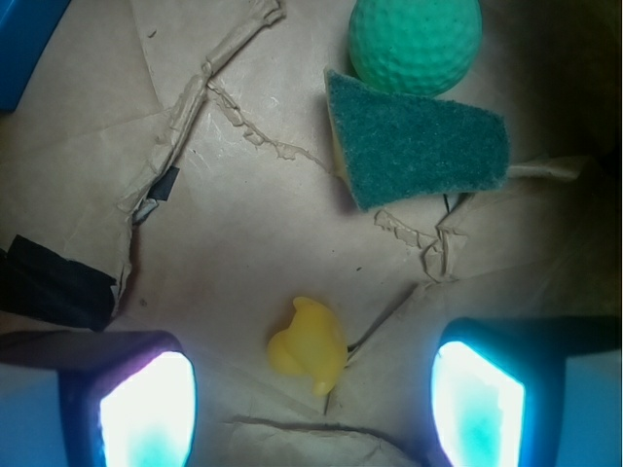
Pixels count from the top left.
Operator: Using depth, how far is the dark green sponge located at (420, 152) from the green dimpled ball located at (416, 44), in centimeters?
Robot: Just about 2.9 centimeters.
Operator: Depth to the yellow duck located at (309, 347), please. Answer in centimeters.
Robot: 11.2 centimeters.
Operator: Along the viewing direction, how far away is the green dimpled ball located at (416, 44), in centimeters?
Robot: I'd say 8.2 centimeters.
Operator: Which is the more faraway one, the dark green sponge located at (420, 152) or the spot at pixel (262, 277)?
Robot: The spot at pixel (262, 277), I'd say.
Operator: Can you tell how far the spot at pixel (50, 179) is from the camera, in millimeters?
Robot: I'd say 115 millimeters.
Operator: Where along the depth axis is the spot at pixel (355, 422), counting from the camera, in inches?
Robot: Maybe 5.5 inches.
